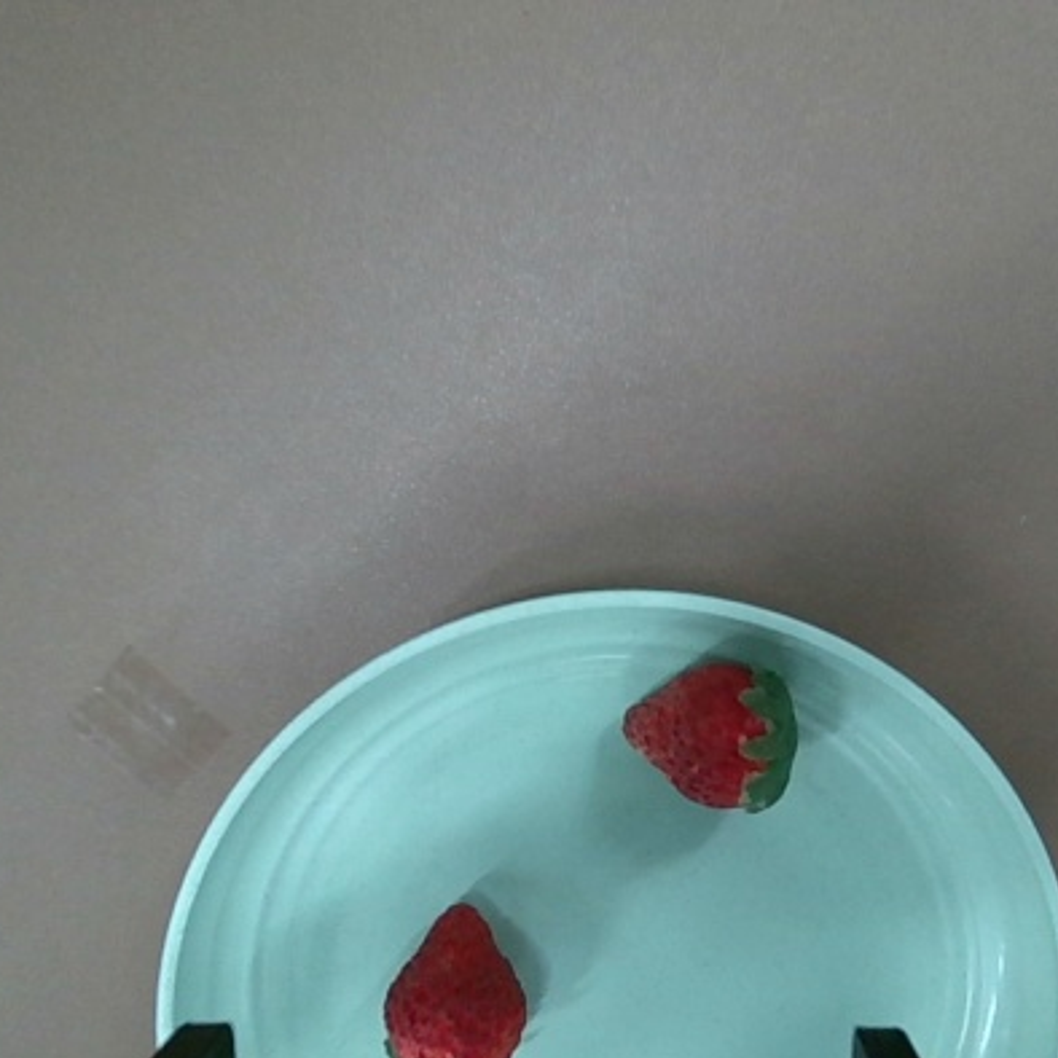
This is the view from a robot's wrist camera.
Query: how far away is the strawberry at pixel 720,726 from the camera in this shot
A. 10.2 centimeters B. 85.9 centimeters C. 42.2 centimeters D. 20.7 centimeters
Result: D
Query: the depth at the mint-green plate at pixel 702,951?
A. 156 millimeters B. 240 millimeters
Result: B
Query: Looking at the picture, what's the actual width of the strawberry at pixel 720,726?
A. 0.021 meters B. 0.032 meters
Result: B
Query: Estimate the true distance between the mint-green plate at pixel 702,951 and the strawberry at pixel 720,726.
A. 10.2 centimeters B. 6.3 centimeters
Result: B
